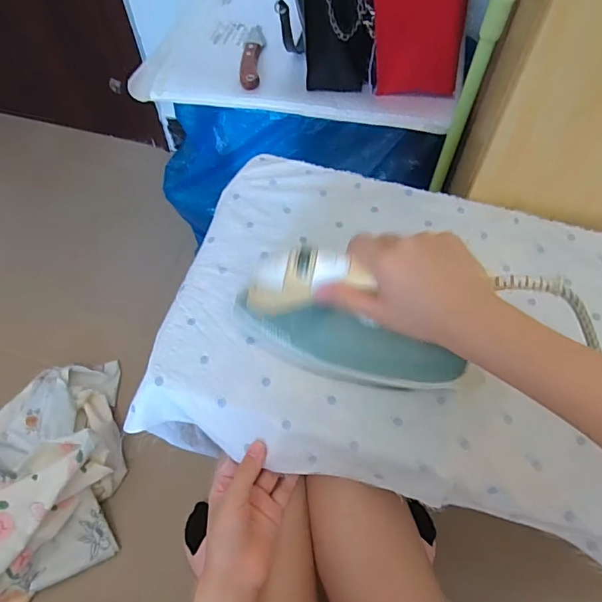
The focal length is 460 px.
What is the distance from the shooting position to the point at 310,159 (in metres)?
0.732

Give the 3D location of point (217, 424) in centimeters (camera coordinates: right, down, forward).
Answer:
(-7.8, 11.5, 42.8)

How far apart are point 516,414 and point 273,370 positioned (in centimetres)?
22.6

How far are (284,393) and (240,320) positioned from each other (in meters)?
0.084

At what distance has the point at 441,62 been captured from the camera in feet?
2.026

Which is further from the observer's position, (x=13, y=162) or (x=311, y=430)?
(x=13, y=162)

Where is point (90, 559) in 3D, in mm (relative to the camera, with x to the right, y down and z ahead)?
(-366, 449, 796)

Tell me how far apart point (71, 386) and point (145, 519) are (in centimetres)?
29.8

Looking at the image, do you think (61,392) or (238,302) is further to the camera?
(61,392)

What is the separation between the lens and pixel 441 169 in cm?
70.7

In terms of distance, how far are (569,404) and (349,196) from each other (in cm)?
32.6

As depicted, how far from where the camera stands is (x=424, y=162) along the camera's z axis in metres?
0.714

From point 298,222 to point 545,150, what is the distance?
0.259 m

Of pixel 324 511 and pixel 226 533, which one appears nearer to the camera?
pixel 226 533

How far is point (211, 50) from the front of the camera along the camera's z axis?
75.9 cm

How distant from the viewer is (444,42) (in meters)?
0.594

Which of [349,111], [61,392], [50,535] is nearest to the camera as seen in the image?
[349,111]

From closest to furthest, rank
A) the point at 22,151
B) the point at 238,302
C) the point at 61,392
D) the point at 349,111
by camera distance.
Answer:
1. the point at 238,302
2. the point at 349,111
3. the point at 61,392
4. the point at 22,151

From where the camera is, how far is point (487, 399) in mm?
421

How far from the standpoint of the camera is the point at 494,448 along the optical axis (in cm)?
40.7

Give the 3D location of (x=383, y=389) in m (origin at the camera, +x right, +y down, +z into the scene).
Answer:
(0.077, 0.083, 0.426)

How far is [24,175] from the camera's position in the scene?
1615 mm

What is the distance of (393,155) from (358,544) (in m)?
0.557
